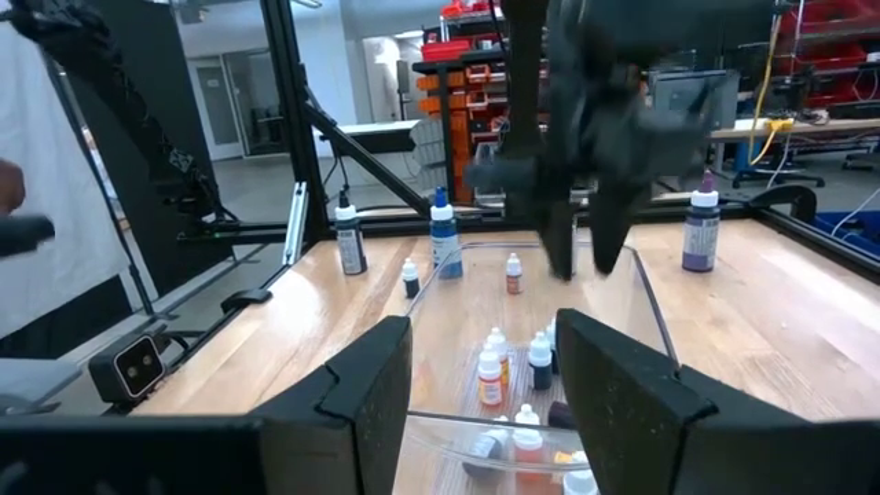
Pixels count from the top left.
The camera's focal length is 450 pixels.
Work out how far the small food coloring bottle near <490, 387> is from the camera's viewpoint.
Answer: Approx. 34.7 centimetres
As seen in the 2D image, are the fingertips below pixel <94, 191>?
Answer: Yes
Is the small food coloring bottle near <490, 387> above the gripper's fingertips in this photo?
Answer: No
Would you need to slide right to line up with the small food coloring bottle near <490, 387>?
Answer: Yes
